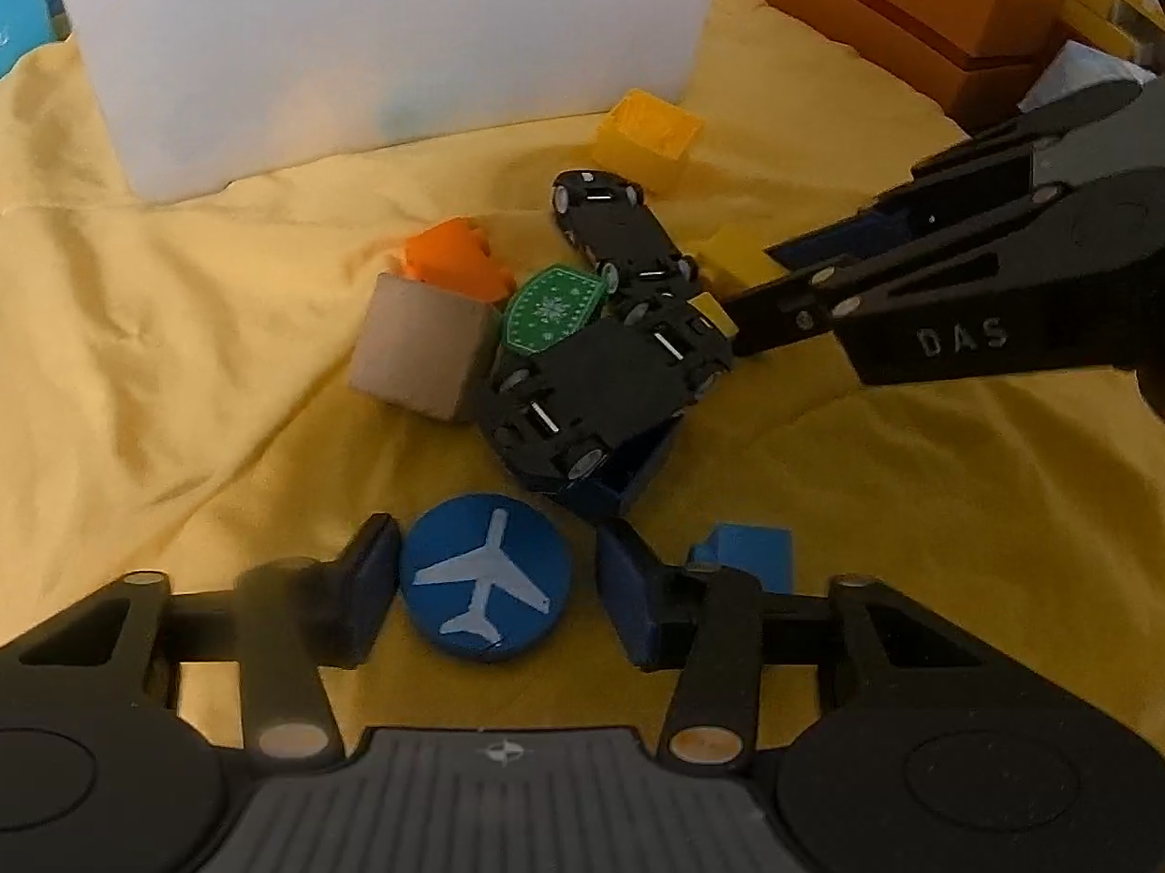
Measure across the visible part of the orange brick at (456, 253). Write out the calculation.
Real size ≈ 3.2 cm
Edge pixels: (408, 237), (512, 273)
Size in the image = sqrt((512 - 408)^2 + (273 - 237)^2) = 110 px
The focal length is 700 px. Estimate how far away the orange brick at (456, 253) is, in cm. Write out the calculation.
Depth = focal length * real size / size in the image = 700 * 3.2 / 110 = 20.4 cm
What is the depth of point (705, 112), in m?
0.269
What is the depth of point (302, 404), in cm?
17.4
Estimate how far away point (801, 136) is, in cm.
26.4
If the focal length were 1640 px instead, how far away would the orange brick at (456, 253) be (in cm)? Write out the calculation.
Depth = focal length * real size / size in the image = 1640 * 3.2 / 110 = 47.7 cm
